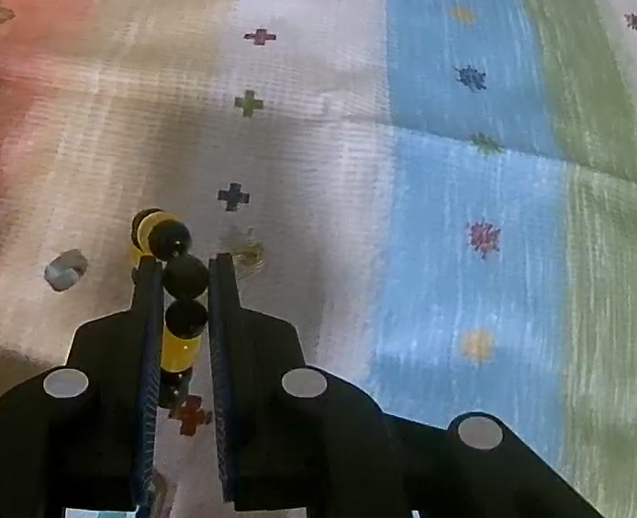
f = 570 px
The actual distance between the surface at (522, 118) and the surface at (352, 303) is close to 17.2 centimeters.
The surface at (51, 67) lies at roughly 30.1 centimeters from the camera.
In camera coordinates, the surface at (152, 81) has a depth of 30.9 centimeters.
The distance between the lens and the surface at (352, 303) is 28.2 centimeters.
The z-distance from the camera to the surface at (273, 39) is 33.5 centimeters.
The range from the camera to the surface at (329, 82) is 32.8 centimeters.
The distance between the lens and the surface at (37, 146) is 28.2 centimeters.
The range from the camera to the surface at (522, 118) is 34.6 centimeters.
